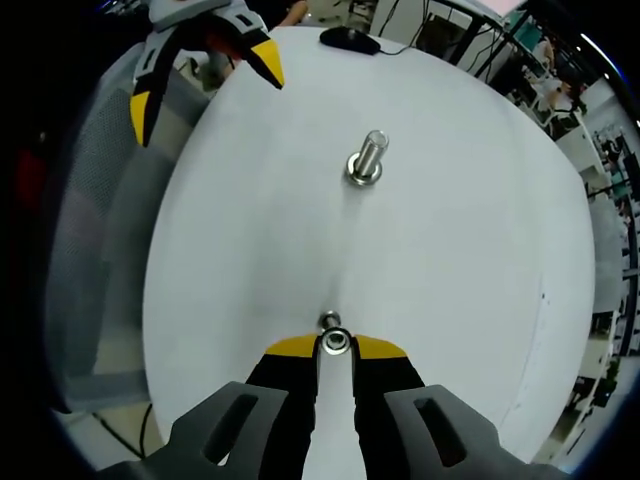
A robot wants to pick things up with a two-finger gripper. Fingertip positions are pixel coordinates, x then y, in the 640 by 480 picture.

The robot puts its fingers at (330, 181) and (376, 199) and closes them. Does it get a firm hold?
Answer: No

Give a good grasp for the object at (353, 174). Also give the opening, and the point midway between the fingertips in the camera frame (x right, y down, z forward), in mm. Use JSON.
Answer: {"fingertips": [[348, 149], [388, 169]], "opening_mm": 40, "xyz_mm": [38, -77, 176]}

